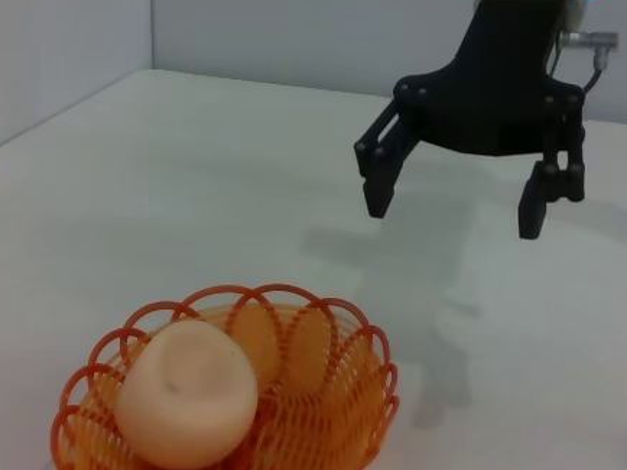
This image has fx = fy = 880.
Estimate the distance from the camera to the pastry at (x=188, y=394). Approx. 35 cm.
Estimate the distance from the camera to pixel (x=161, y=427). Approx. 34 cm.
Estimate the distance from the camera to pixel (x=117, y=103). Approx. 82 cm.
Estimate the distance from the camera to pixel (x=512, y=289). Approx. 54 cm.
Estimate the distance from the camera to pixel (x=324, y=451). Approx. 37 cm.
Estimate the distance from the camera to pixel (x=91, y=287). Approx. 51 cm.
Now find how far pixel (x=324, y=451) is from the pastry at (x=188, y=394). Approx. 6 cm.
